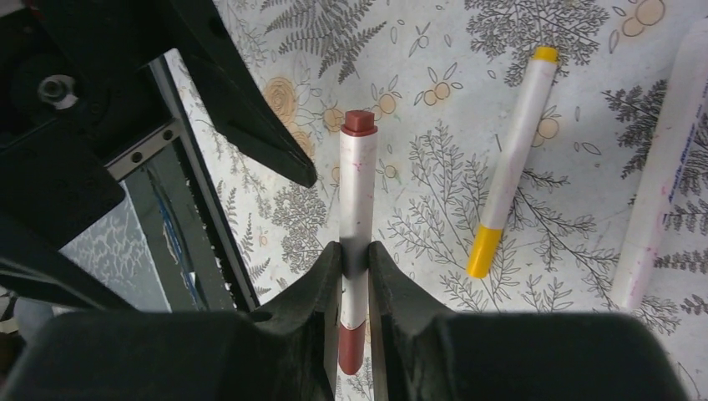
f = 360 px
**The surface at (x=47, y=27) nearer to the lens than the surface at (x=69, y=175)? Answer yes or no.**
Yes

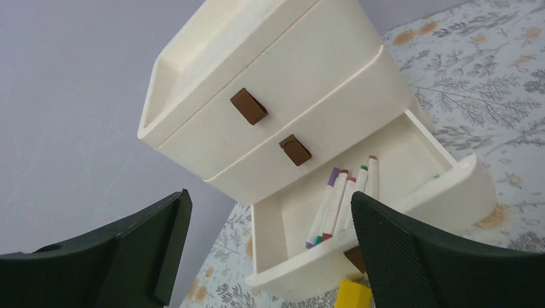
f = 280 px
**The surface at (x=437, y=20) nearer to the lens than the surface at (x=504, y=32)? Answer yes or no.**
No

